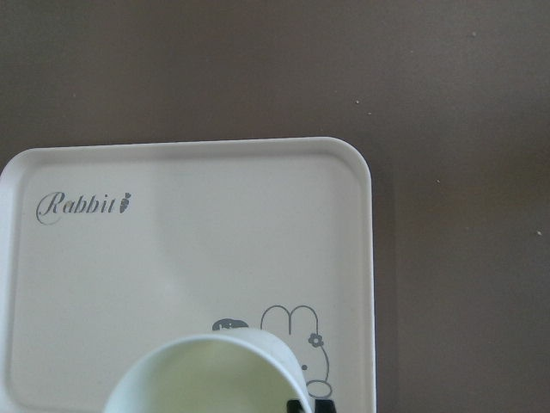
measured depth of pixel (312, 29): 0.312 metres
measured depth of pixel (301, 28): 0.313 metres
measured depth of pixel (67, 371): 0.318 metres
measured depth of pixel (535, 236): 0.267 metres
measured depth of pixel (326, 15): 0.311 metres
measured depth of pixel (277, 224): 0.299 metres
